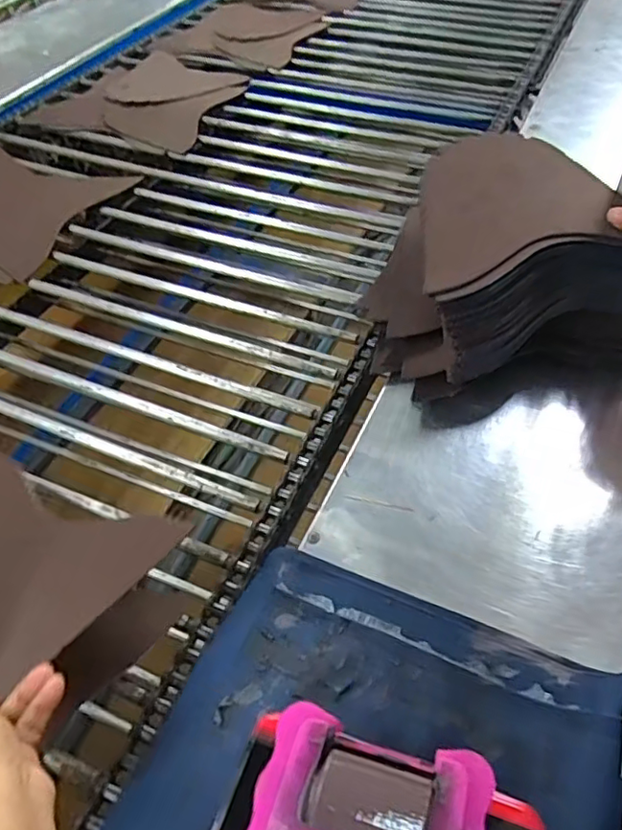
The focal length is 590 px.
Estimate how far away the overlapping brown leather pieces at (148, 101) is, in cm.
110.1
